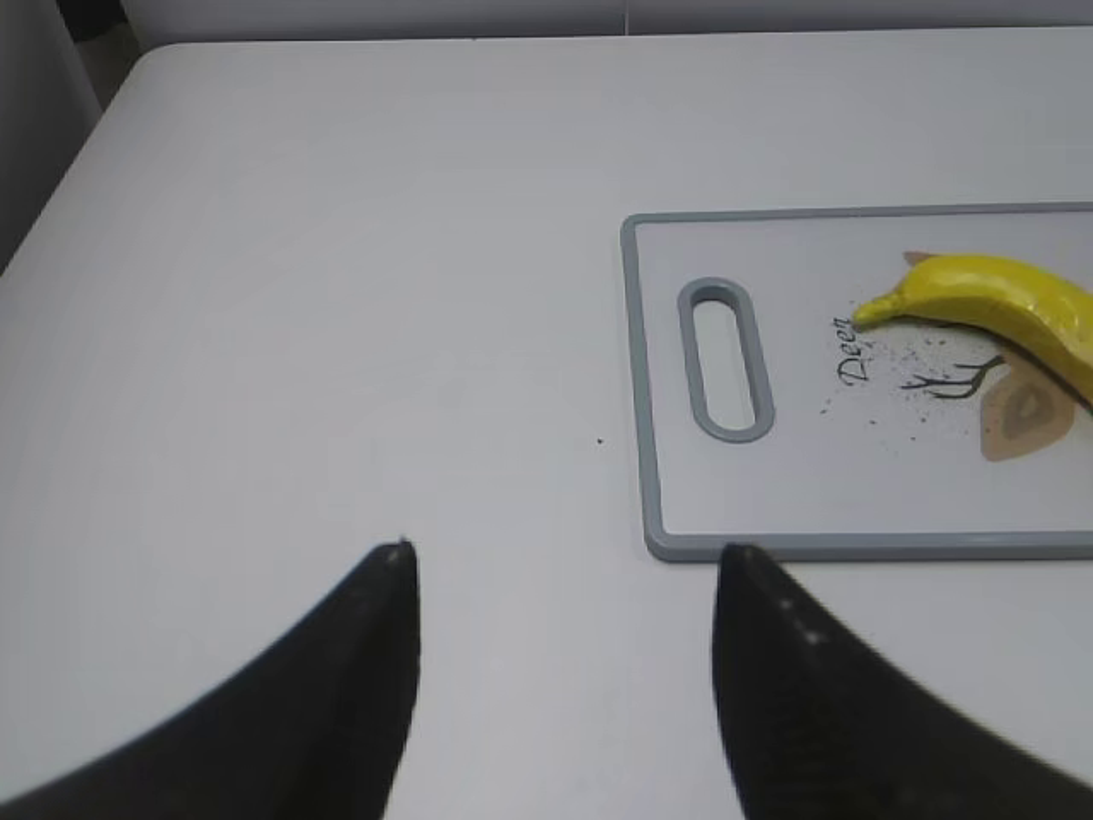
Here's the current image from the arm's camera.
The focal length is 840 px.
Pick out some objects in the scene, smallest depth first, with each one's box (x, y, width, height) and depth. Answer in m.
1. white cutting board: [623, 205, 470, 355], 0.400 m
2. yellow banana: [854, 255, 239, 148], 0.415 m

